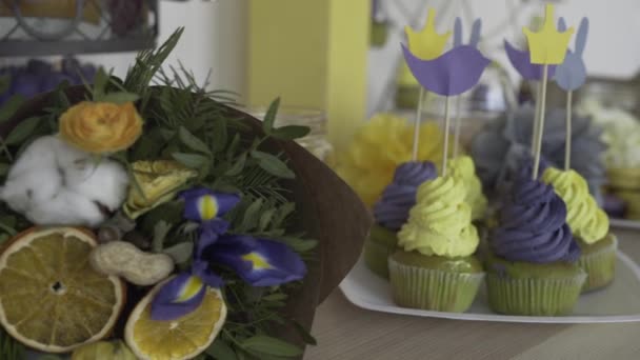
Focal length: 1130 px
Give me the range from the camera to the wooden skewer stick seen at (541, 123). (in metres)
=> 0.799
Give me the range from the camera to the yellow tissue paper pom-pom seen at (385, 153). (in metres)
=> 0.952
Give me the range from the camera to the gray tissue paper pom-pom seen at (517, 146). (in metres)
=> 0.975
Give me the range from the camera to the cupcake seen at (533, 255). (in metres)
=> 0.769
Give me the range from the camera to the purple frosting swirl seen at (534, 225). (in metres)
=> 0.765
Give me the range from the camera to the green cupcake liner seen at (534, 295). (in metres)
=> 0.769
